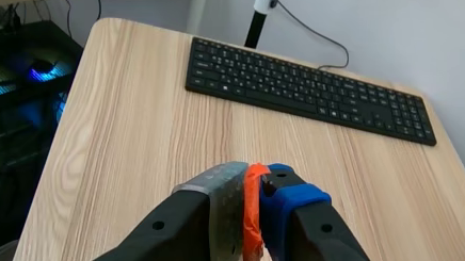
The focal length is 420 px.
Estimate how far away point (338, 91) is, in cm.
68.6
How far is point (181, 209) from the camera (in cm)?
9.5
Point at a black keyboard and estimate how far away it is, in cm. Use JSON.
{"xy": [223, 70], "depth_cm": 61.6}
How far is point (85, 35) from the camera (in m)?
1.10
